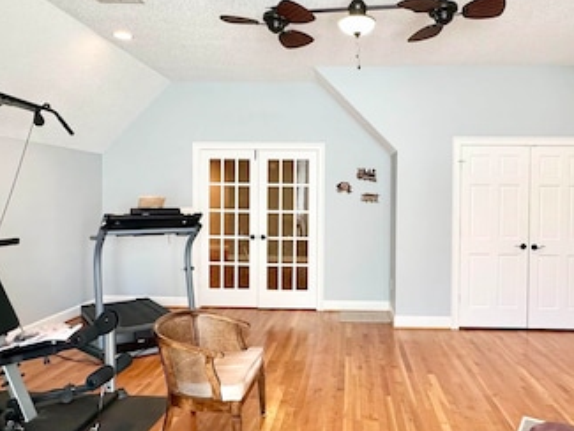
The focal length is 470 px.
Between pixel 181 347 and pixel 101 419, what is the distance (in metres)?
1.11

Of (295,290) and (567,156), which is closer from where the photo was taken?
(567,156)

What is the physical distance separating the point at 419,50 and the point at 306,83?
1.86 meters

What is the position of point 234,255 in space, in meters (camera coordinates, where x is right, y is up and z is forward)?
(-0.67, -0.53, 6.43)

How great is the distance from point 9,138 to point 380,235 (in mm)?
4236

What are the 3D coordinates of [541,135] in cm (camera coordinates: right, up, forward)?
(293, 92, 503)

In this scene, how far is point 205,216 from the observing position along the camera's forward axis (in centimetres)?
642

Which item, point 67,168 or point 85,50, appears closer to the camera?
point 85,50

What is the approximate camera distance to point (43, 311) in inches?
212

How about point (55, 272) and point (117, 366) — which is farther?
point (55, 272)

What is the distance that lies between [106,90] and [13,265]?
2052 mm

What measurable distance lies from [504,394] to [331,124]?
3808 millimetres

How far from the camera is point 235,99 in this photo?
6.17 meters

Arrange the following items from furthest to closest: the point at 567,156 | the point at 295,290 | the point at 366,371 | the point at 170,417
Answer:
the point at 295,290 → the point at 567,156 → the point at 366,371 → the point at 170,417

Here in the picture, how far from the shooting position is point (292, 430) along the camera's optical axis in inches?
120

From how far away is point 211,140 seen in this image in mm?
6303

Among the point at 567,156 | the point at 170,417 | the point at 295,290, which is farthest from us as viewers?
the point at 295,290

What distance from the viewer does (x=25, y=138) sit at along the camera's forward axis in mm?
4997

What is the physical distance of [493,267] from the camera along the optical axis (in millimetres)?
5172

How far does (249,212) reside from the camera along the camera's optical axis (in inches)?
251

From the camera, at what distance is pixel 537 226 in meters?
5.08

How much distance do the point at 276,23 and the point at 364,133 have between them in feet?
10.0

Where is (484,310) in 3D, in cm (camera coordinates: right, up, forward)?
(232, -110, 522)
